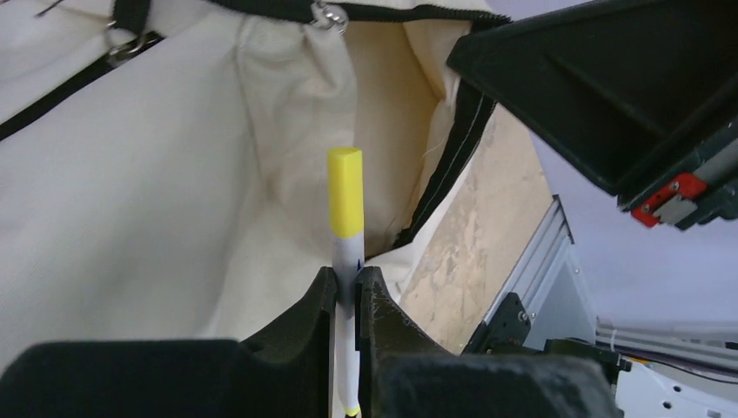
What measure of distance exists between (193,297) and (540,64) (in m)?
0.202

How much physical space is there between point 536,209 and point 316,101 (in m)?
0.508

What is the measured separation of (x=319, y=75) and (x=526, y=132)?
505 millimetres

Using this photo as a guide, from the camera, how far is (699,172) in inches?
4.13

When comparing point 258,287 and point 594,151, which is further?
point 258,287

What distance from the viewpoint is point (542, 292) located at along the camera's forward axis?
0.572m

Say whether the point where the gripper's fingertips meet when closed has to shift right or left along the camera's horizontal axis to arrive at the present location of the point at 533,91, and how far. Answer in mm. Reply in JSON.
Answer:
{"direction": "right", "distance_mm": 66}

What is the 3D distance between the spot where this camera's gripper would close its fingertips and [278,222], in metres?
0.099

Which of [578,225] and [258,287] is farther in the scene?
[578,225]

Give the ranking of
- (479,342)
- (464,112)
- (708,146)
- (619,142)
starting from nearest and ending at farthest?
(708,146)
(619,142)
(464,112)
(479,342)

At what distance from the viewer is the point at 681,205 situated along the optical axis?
0.110 meters

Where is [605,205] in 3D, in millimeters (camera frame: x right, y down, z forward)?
(361, -11, 580)

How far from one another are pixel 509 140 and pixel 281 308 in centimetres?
43.0

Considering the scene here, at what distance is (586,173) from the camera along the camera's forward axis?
0.135 m

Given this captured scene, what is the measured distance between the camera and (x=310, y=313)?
0.310 ft

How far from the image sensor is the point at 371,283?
12.0cm

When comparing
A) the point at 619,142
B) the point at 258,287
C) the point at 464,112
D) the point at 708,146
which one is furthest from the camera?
the point at 258,287

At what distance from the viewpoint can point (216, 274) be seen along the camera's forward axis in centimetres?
21.3

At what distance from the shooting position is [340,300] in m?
0.104

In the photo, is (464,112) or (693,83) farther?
(464,112)

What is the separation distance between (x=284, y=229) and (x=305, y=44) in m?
0.124

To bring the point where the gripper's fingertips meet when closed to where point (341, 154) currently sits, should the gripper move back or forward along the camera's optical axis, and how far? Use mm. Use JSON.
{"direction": "back", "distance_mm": 26}

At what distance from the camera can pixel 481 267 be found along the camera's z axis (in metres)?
0.483

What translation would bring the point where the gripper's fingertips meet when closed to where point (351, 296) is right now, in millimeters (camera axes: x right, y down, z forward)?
(1, 0, -35)

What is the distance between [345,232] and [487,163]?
41.2cm

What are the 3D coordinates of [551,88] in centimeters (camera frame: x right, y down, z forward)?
(6.3, -4.4, 13.3)

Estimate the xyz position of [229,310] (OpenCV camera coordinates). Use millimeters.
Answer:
(-87, 58, 222)
